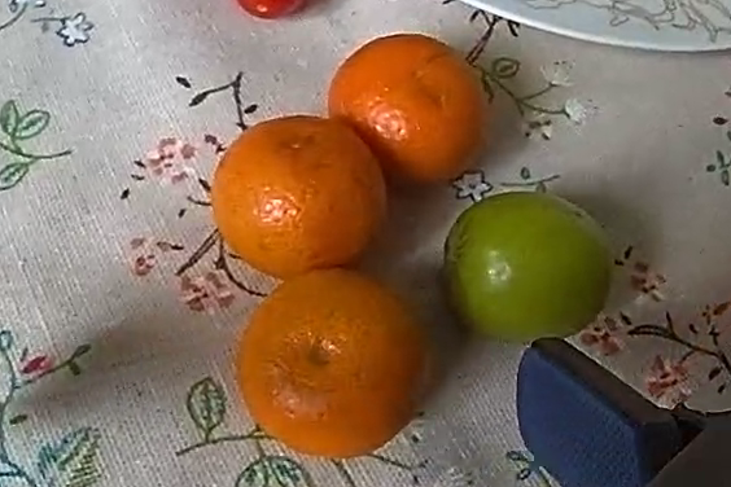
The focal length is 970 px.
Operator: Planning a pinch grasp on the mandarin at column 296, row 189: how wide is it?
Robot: A grasp on the mandarin at column 296, row 189 requires a jaw opening of about 3.2 centimeters.
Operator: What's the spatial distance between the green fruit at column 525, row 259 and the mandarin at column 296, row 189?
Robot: Measured in 3D, the distance from the green fruit at column 525, row 259 to the mandarin at column 296, row 189 is 4.4 centimeters.
